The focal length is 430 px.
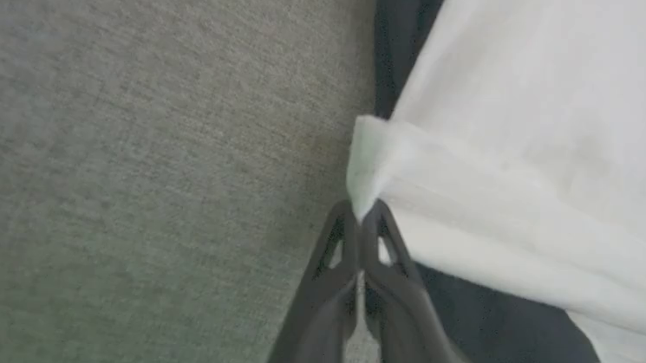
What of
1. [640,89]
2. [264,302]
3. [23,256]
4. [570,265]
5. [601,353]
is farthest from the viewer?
[640,89]

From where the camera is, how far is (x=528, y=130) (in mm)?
172

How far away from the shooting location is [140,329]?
0.11m

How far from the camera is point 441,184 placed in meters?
0.14

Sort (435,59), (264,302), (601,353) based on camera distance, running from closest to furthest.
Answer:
(264,302) < (435,59) < (601,353)

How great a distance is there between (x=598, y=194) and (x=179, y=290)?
191 millimetres

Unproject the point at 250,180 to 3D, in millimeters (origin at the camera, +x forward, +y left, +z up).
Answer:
(122, 21, 0)

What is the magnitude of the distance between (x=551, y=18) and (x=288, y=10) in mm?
122

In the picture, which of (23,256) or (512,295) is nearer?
(23,256)

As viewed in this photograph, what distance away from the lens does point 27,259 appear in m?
0.10

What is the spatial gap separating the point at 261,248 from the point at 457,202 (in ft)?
0.22

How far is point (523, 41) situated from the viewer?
17.1 centimetres

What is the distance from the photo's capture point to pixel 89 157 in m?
0.10

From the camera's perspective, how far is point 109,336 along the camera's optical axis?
0.10 m

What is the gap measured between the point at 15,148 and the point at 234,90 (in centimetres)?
5.4

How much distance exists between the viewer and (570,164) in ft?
0.61

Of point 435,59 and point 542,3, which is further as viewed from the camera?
point 542,3

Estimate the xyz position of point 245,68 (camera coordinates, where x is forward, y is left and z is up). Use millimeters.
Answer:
(125, 22, 33)

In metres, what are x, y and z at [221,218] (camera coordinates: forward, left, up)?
(0.117, 0.027, -0.010)

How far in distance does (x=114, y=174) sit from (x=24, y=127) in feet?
0.07

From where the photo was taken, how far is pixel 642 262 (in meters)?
0.20

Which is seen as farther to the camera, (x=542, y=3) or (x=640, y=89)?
(x=640, y=89)

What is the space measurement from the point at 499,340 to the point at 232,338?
10.7 cm
